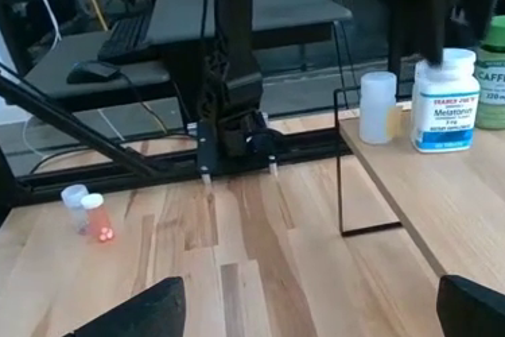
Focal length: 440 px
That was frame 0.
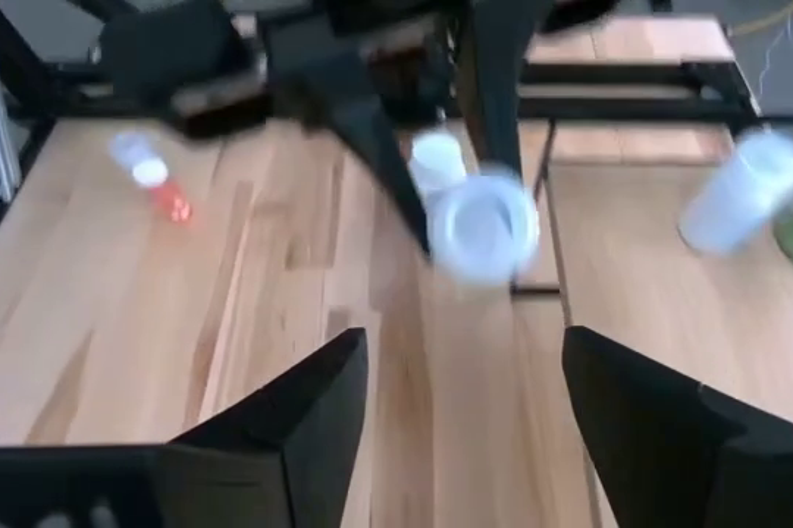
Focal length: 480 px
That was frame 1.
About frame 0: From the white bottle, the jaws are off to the left as seen in the photo.
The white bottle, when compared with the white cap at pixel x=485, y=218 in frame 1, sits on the right.
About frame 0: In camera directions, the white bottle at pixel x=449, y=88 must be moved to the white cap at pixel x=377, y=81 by 0.055 meters to the left, 0.013 meters up and 0.025 meters forward.
